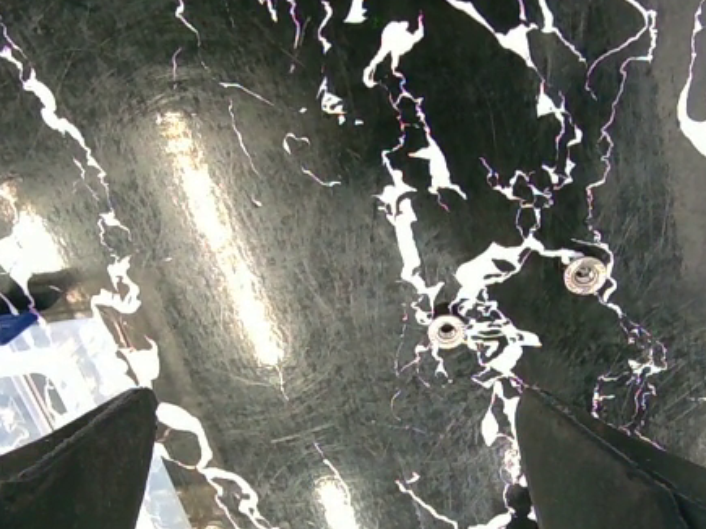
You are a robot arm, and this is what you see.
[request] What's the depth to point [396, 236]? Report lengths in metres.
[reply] roughly 0.215 metres
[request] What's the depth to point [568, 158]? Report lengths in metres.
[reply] roughly 0.200 metres
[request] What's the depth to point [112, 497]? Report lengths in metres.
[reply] roughly 0.116 metres
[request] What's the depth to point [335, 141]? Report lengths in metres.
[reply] roughly 0.205 metres
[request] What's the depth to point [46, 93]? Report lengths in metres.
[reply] roughly 0.207 metres
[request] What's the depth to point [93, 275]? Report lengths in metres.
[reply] roughly 0.233 metres
